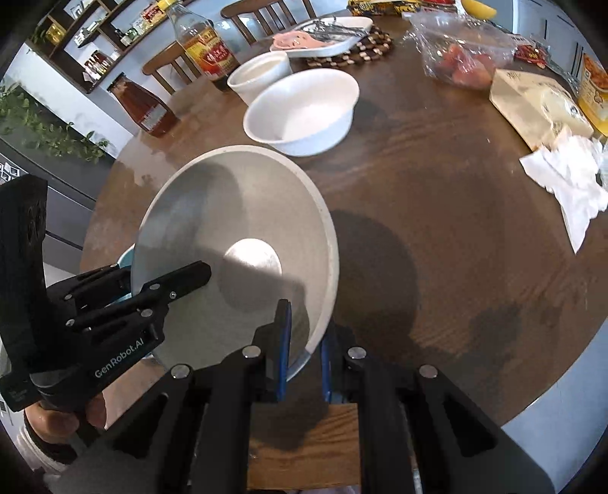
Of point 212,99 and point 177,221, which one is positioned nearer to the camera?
point 177,221

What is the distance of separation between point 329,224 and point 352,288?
0.083m

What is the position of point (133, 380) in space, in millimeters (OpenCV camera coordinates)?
(-237, 181, 217)

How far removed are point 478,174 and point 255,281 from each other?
20.5 centimetres

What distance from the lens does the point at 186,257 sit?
0.524 ft

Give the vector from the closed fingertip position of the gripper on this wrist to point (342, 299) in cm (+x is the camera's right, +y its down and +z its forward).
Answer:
(2.6, 0.1, 3.7)

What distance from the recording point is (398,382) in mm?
65

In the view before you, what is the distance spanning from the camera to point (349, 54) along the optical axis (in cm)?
24.7

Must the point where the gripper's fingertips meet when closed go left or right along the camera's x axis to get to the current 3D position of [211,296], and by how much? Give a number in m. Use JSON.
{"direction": "left", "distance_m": 0.071}

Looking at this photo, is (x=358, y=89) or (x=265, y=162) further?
(x=358, y=89)

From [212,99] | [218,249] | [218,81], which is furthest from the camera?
[212,99]

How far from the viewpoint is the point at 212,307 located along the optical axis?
0.519 ft

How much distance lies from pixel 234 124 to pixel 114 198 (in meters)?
0.376

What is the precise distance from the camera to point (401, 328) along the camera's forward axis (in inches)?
5.69

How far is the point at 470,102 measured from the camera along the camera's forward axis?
0.578 feet

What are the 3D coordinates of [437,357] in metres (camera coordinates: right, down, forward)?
(0.091, 0.075, 0.128)

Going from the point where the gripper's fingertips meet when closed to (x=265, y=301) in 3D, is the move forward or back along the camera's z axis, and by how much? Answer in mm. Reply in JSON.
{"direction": "forward", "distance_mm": 26}

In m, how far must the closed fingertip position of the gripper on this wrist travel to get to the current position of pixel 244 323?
0.052

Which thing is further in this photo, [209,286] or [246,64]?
[246,64]

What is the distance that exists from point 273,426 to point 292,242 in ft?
0.492

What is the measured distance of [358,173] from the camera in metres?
0.195

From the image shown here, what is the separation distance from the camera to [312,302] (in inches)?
4.81

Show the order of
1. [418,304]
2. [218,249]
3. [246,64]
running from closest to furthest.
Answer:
[418,304]
[218,249]
[246,64]

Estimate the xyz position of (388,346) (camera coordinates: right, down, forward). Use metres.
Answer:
(0.058, 0.067, 0.144)

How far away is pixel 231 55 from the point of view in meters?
0.294

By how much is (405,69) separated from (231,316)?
1.157 feet

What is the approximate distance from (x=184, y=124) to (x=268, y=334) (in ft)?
1.491
